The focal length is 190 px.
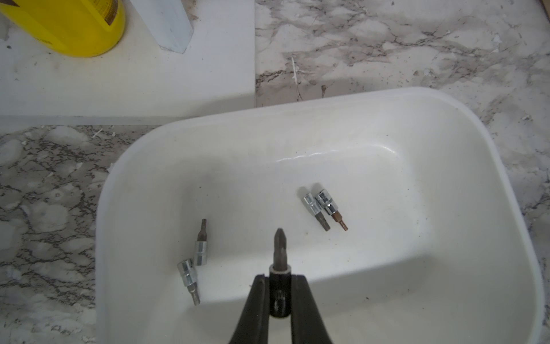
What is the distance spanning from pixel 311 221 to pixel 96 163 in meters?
0.20

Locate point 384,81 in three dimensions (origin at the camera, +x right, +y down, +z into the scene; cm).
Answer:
(11.3, -9.3, 20.4)

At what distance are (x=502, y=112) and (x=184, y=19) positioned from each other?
32.9cm

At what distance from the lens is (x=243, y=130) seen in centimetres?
13.1

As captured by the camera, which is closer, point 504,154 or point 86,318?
point 86,318

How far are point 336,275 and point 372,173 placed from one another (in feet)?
0.30

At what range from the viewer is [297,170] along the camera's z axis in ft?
0.58

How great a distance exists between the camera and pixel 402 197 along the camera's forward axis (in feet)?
0.59

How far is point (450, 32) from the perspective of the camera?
0.22 metres

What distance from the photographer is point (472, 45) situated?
218 millimetres

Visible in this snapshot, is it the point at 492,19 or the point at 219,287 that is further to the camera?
the point at 492,19

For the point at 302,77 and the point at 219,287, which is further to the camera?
the point at 302,77

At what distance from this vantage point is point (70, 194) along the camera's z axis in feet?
0.54

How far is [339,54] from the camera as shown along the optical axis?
206mm

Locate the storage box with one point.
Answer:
(357, 128)

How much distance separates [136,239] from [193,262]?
5.0 cm

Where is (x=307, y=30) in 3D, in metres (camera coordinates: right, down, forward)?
(0.033, -0.147, 0.208)

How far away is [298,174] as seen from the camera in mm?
177
